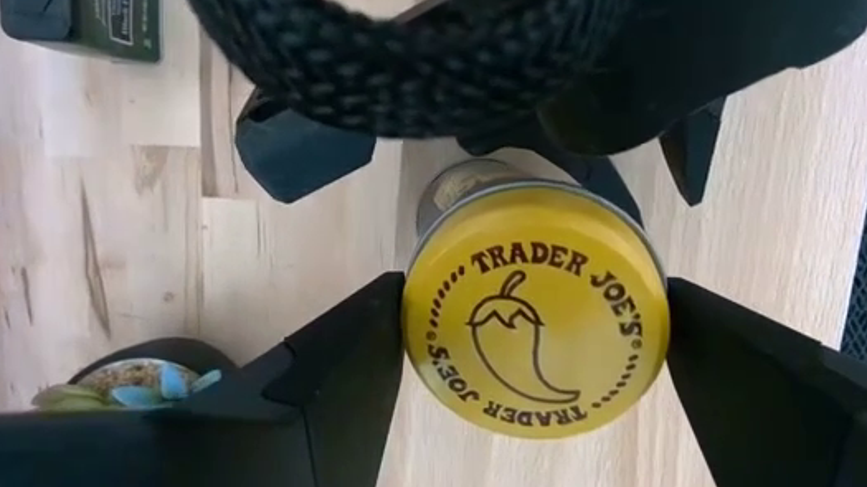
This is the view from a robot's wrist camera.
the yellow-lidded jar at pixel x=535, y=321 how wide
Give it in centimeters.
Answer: ~4.7 centimeters.
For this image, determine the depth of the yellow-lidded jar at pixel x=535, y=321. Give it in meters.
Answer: ~0.094 meters.
